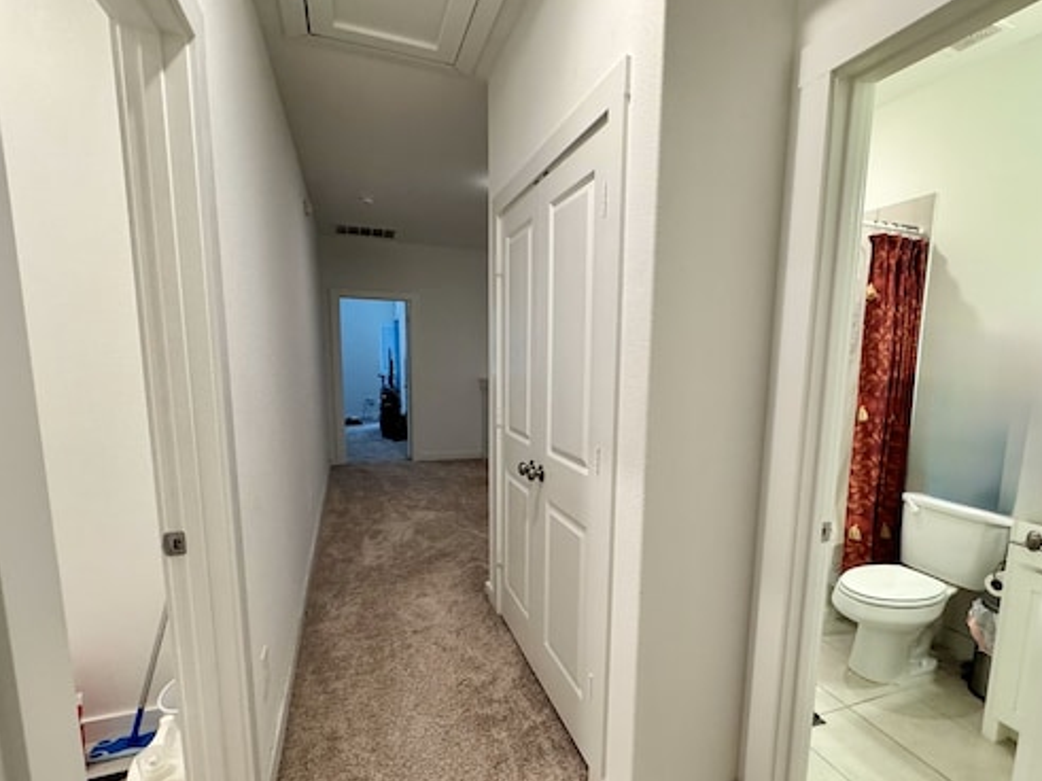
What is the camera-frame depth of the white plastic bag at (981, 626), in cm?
202.7
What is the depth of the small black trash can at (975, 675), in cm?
215.8
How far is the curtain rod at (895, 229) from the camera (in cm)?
240.2
